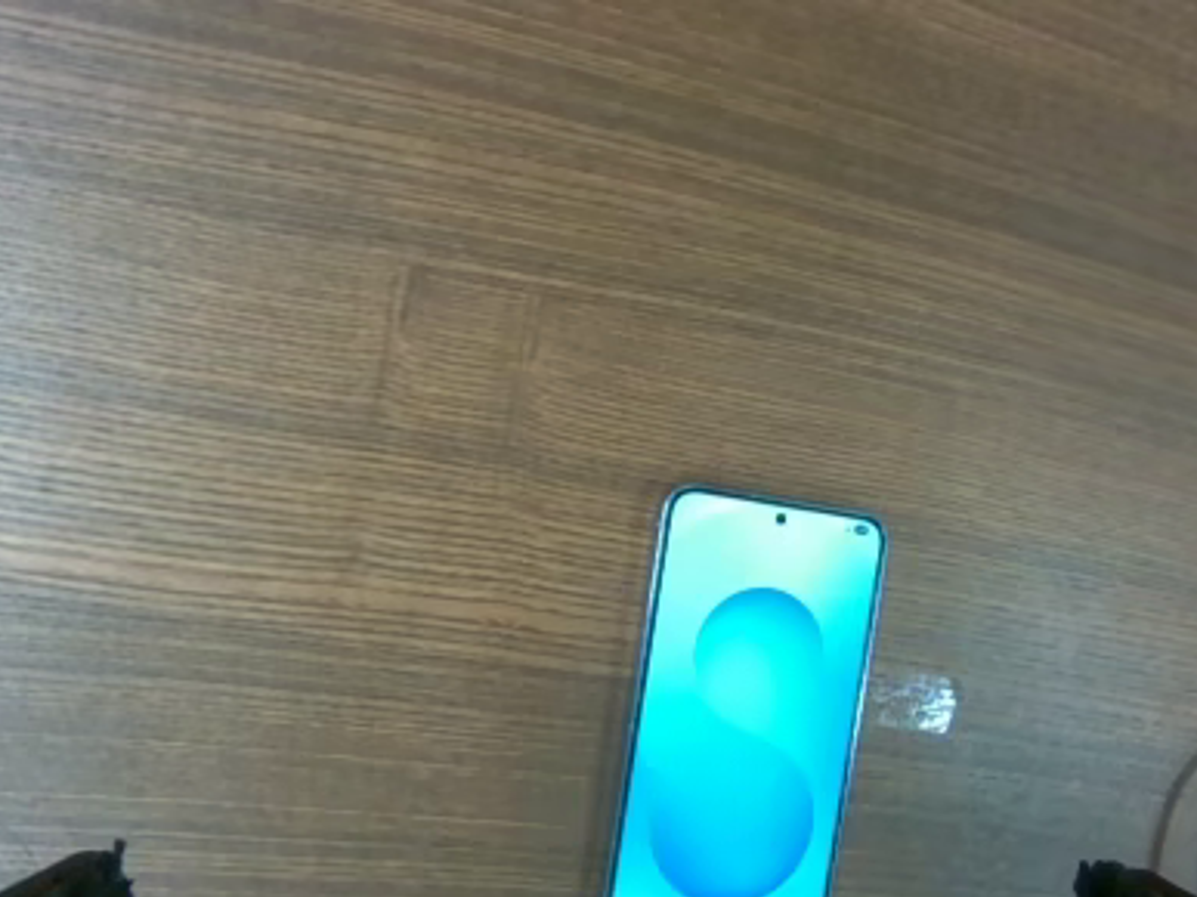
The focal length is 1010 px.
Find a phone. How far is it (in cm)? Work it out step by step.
Location: (768, 561)
Opposite edges: (631, 730), (852, 764)
Span in the image = sqrt((852 - 631)^2 + (764 - 730)^2) = 224 px
Physical span: about 6.9 cm
Depth = focal length * physical span / span in the image = 1010 * 6.9 / 224 = 31.1 cm
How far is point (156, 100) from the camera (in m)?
0.253
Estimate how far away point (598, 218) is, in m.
0.284
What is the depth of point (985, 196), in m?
0.315
